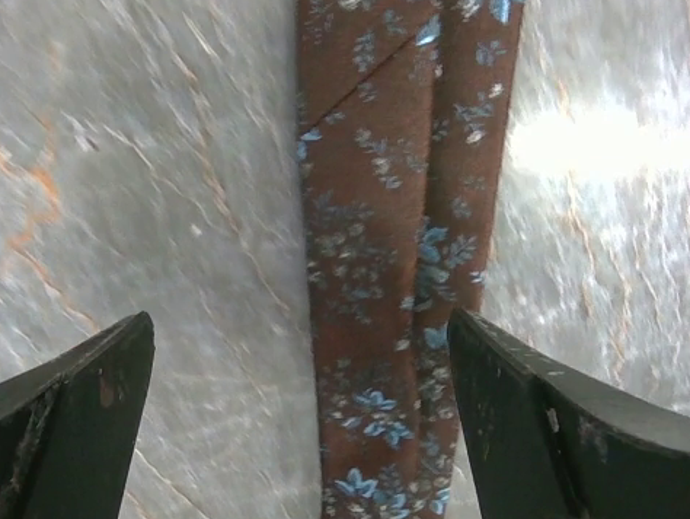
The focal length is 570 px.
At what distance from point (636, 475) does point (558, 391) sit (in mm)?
25

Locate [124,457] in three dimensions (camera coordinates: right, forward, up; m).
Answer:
(-0.049, 0.124, -0.044)

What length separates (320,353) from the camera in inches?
6.76

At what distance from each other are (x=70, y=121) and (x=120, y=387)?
2.96 inches

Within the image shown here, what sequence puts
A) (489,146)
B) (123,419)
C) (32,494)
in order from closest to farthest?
(32,494)
(123,419)
(489,146)

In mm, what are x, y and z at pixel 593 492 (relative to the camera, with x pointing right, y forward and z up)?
(33, 78, -31)

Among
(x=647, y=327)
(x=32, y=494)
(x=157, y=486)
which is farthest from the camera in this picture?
(x=157, y=486)

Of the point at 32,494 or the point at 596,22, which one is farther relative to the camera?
the point at 596,22

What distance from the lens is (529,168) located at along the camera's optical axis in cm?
14.7

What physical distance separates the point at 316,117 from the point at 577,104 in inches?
2.46

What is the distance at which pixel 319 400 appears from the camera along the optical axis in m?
0.181

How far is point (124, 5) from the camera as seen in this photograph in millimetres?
135

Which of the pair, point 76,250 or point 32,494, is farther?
point 76,250

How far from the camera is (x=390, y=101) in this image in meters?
0.137

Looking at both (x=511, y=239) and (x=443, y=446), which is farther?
(x=443, y=446)

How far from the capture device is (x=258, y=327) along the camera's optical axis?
0.571 feet

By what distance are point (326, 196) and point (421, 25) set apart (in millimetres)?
47

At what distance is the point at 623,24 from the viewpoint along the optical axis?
131mm

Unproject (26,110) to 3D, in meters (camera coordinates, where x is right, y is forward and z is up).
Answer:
(-0.086, 0.148, 0.040)

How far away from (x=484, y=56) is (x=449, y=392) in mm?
96

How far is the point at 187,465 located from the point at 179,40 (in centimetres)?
14.5

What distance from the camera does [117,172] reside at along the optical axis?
0.506ft

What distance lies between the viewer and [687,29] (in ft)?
0.430
